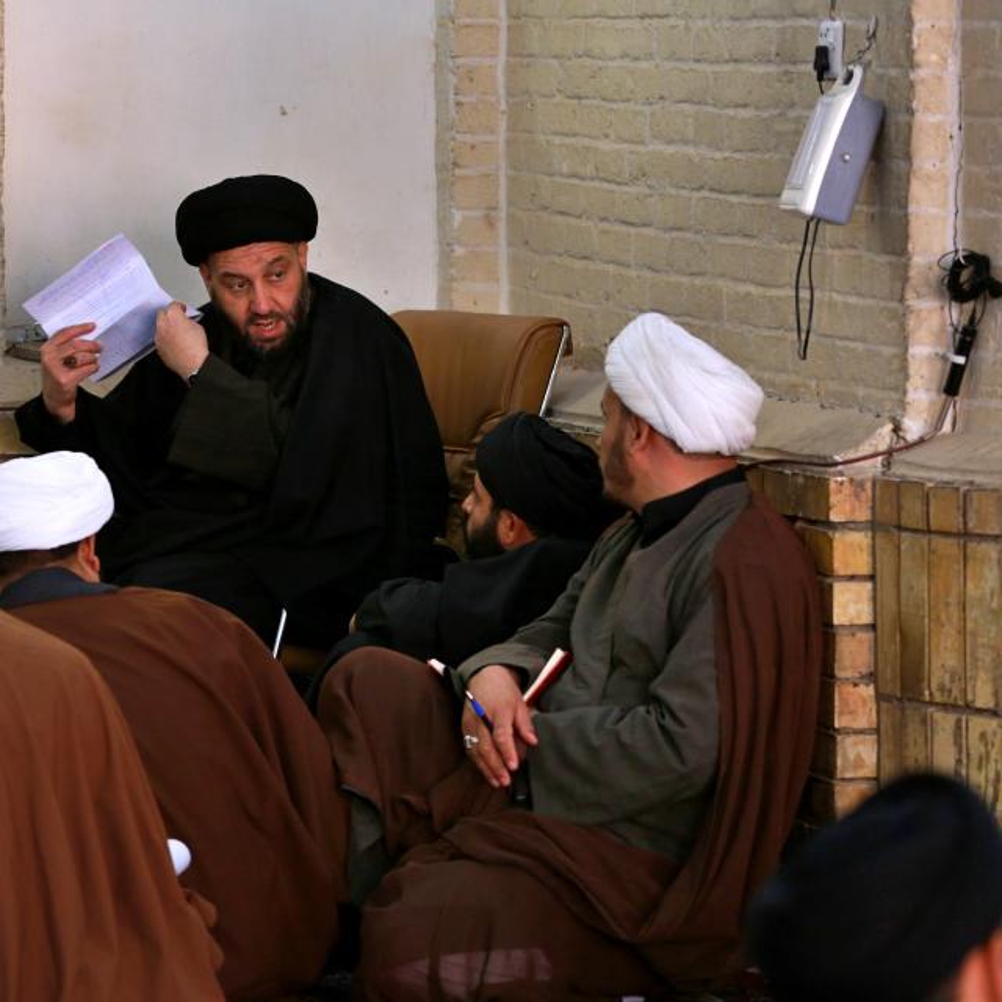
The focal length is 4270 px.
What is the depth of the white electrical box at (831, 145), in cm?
903.7
